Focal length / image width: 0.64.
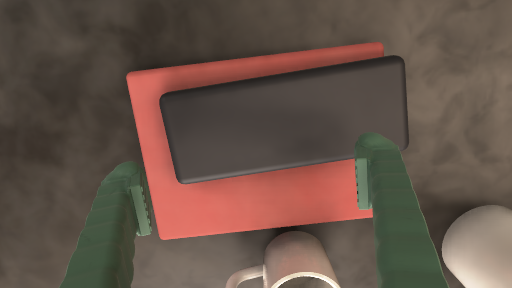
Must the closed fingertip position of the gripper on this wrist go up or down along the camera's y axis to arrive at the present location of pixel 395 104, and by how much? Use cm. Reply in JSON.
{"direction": "up", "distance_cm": 5.3}

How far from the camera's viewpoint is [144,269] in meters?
0.354

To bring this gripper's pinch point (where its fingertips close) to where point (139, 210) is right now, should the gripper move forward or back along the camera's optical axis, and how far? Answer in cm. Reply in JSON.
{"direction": "back", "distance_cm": 3.8}

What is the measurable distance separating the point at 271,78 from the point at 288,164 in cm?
7.2

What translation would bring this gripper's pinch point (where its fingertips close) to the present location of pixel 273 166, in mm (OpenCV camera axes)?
(18, -2, 45)

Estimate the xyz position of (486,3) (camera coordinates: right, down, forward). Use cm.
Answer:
(20.2, -12.3, 29.1)

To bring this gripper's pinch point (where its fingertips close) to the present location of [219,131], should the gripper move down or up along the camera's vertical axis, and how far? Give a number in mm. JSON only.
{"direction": "up", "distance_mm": 31}

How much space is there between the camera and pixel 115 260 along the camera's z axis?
12.4 centimetres

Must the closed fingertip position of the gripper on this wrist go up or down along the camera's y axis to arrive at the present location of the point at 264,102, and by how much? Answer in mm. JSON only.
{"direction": "up", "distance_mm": 54}

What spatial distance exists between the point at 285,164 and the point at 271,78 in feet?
0.234

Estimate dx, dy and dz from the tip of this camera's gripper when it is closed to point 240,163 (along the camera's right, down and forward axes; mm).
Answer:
(-10, -5, 44)

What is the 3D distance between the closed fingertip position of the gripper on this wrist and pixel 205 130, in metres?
0.062

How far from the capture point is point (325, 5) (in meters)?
0.291

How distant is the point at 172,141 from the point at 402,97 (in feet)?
0.617

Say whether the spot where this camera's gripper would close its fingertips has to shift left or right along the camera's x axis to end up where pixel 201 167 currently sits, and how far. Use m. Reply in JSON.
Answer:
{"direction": "left", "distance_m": 0.042}

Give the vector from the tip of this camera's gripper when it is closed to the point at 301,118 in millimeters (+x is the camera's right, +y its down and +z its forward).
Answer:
(40, -42, 35)

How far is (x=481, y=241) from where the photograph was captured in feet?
0.994

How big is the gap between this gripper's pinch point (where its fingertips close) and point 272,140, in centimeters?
4.9

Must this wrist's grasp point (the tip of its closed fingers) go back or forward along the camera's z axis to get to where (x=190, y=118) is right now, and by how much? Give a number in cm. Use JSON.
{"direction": "forward", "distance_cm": 3.5}

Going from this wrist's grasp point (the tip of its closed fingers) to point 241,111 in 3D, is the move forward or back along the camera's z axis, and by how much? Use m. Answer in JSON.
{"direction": "forward", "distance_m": 0.033}
